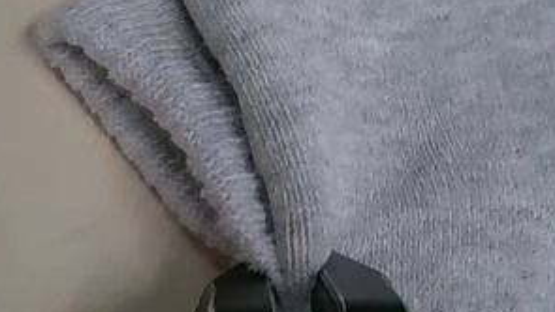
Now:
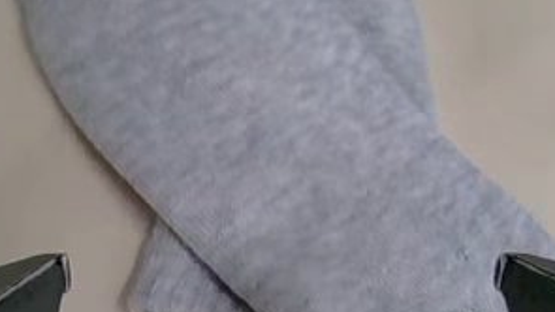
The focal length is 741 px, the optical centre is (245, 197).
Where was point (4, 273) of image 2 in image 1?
on the gripper
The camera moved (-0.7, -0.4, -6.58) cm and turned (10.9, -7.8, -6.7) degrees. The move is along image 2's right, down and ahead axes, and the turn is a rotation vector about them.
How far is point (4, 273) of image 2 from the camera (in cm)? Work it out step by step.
Match in image 1: it moves with the camera, so can't triangulate
Depth by eye ≈ 9.6 cm
